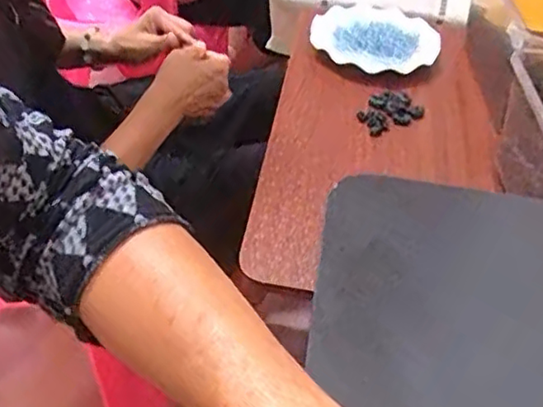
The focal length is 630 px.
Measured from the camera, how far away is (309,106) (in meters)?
0.821

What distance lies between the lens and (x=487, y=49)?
35.86 inches

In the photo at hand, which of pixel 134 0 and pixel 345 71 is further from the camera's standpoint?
pixel 134 0

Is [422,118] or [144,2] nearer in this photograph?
[422,118]

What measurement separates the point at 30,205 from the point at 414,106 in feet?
2.083

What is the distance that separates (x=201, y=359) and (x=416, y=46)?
30.72 inches

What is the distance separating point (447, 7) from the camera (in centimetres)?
118.3

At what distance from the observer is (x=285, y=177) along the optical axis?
2.352ft

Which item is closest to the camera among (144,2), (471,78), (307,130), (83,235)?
(83,235)

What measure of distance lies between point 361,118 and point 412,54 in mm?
162

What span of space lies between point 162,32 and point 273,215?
319 mm

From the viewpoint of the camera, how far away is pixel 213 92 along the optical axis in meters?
0.745

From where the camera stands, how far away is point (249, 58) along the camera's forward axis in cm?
146.4

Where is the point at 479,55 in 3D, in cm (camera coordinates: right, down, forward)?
(30.0, -21.3, 91.4)

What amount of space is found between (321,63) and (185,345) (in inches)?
28.07

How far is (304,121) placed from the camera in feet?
2.656

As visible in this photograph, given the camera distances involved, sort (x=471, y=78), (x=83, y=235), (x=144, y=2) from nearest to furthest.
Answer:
(x=83, y=235) < (x=471, y=78) < (x=144, y=2)

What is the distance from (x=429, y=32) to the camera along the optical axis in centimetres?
93.0

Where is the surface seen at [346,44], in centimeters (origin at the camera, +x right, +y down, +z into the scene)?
(11.0, -23.5, 93.3)

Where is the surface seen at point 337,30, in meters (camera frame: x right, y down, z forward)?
(0.103, -0.273, 0.994)

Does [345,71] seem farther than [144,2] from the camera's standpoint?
No

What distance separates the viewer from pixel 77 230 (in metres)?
0.286

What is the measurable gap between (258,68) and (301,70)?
23.17 inches
